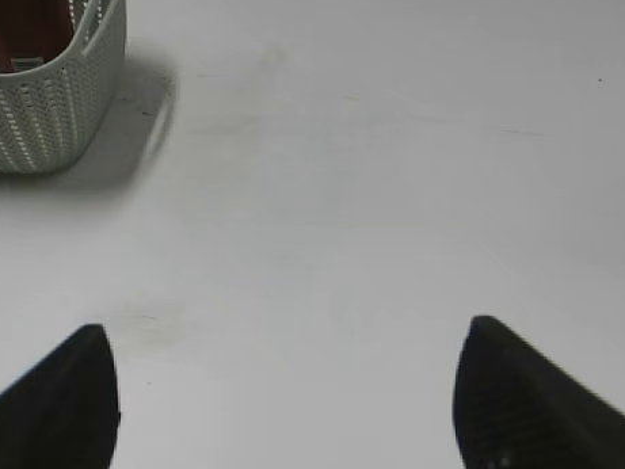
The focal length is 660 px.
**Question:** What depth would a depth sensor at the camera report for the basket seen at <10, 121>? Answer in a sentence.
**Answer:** In this image, the depth of the basket seen at <10, 121> is roughly 350 mm.

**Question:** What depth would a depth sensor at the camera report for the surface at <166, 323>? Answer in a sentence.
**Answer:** In this image, the depth of the surface at <166, 323> is roughly 352 mm.

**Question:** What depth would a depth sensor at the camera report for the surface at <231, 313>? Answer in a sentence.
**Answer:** In this image, the depth of the surface at <231, 313> is roughly 358 mm.

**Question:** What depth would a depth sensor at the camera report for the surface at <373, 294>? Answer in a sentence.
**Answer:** In this image, the depth of the surface at <373, 294> is roughly 370 mm.

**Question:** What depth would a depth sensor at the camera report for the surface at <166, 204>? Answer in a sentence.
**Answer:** In this image, the depth of the surface at <166, 204> is roughly 399 mm.

